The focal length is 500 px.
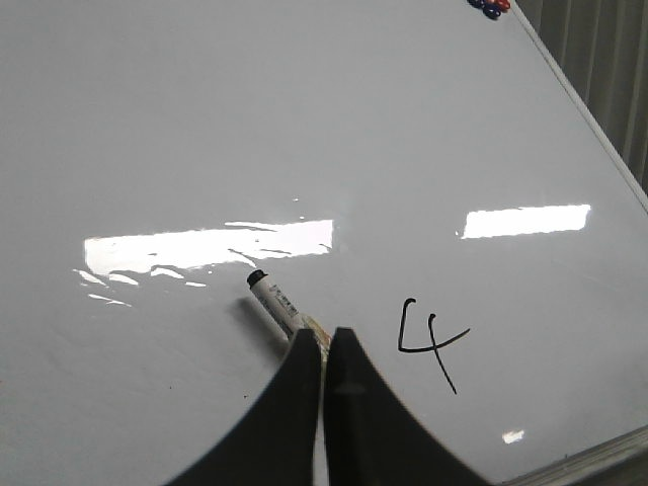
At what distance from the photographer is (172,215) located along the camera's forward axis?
37.0 centimetres

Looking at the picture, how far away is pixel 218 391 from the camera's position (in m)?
0.322

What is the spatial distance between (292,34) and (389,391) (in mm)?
492

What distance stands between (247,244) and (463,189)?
0.771 ft

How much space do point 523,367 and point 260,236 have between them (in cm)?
24.3

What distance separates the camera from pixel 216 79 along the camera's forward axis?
17.78 inches

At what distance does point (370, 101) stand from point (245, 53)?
13.3 cm

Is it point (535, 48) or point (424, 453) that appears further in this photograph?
point (535, 48)

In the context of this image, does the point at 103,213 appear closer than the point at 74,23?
Yes

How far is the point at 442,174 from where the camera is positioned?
50.0 centimetres

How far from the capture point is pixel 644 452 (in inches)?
16.56

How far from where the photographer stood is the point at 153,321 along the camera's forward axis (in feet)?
1.076

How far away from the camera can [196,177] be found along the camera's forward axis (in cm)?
39.4

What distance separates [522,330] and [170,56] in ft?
1.282

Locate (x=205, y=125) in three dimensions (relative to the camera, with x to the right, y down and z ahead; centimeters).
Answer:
(-10.1, -8.2, 42.2)

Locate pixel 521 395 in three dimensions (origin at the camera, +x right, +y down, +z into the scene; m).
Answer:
(0.158, 0.138, 0.404)

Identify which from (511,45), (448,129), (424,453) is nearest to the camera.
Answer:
(424,453)

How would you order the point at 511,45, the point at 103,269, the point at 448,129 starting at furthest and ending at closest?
1. the point at 511,45
2. the point at 448,129
3. the point at 103,269

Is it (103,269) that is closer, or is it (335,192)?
(103,269)

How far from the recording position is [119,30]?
434 mm

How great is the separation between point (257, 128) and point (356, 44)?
187 millimetres

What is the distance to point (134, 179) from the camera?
0.372m

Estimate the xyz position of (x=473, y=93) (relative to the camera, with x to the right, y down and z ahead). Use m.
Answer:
(0.175, -0.152, 0.589)
